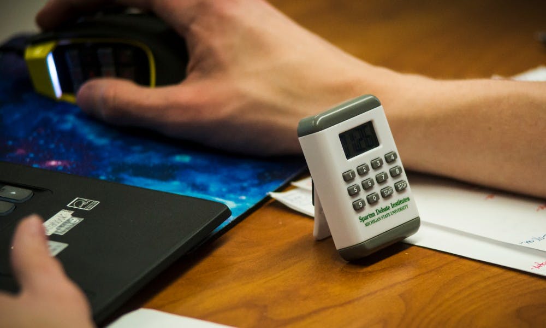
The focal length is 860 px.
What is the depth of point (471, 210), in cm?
41.6
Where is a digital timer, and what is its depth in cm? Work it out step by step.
Position in the image: (356, 178)
Edges: (338, 106), (374, 250)
Size in pixels = sqrt((374 - 338)^2 + (250 - 106)^2) = 148 px
Actual size ≈ 6.5 cm
Distance = focal length * actual size / size in pixels = 860 * 6.5 / 148 = 37.8 cm
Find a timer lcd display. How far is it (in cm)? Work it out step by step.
Position in the image: (358, 140)
Edges: (343, 149), (374, 130)
Size in pixels = sqrt((374 - 343)^2 + (149 - 130)^2) = 36 px
Actual size ≈ 1.6 cm
Distance = focal length * actual size / size in pixels = 860 * 1.6 / 36 = 38.2 cm
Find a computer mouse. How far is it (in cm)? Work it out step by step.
Position in the image: (105, 54)
Edges: (26, 62), (185, 46)
Size in pixels = sqrt((185 - 26)^2 + (62 - 46)^2) = 160 px
Actual size ≈ 10.0 cm
Distance = focal length * actual size / size in pixels = 860 * 10.0 / 160 = 53.8 cm
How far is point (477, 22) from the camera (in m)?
0.693
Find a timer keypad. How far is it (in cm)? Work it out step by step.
Position in the image: (374, 180)
Edges: (349, 195), (401, 166)
Size in pixels = sqrt((401 - 349)^2 + (195 - 166)^2) = 60 px
Actual size ≈ 2.6 cm
Distance = focal length * actual size / size in pixels = 860 * 2.6 / 60 = 37.3 cm
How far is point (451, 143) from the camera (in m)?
0.437
